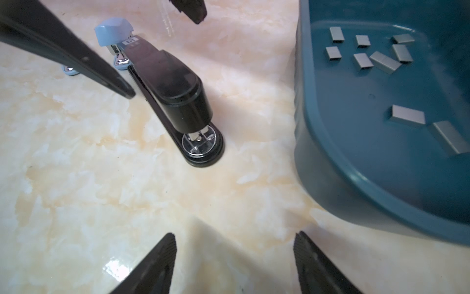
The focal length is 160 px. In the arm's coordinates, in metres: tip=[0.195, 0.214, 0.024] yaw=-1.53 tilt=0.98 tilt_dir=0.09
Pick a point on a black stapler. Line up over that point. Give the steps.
Black stapler: pixel (175, 89)
Spot straight below the gripper: (234, 242)
Error right in the image: about -0.027 m
Error up in the image: about 0.070 m
Image right, in the arm's axes = (cos(yaw), sin(yaw)) = (cos(-1.53), sin(-1.53)) = (0.041, -0.999)
Image up, in the arm's axes = (-sin(yaw), cos(yaw)) = (0.999, 0.041)
Move = error right * image right + error up * image up = -0.027 * (0.041, -0.999) + 0.070 * (0.999, 0.041) = (0.069, 0.030) m
Goal = tip + move = (0.195, 0.214) + (0.069, 0.030) = (0.264, 0.244) m
Distance to move = sqrt(0.069^2 + 0.030^2) = 0.075 m
Lined up already (within 0.02 m)? 0.075 >= 0.02, so no
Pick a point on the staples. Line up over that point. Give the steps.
Staples: pixel (386, 62)
Spot straight below the gripper: (234, 242)
Error right in the image: about 0.157 m
Error up in the image: about 0.148 m
Image right, in the arm's axes = (cos(yaw), sin(yaw)) = (cos(-1.53), sin(-1.53)) = (0.041, -0.999)
Image up, in the arm's axes = (-sin(yaw), cos(yaw)) = (0.999, 0.041)
Move = error right * image right + error up * image up = 0.157 * (0.041, -0.999) + 0.148 * (0.999, 0.041) = (0.154, -0.151) m
Goal = tip + move = (0.195, 0.214) + (0.154, -0.151) = (0.349, 0.063) m
Distance to move = sqrt(0.154^2 + (-0.151)^2) = 0.216 m
Lined up already (within 0.02 m)? 0.216 >= 0.02, so no
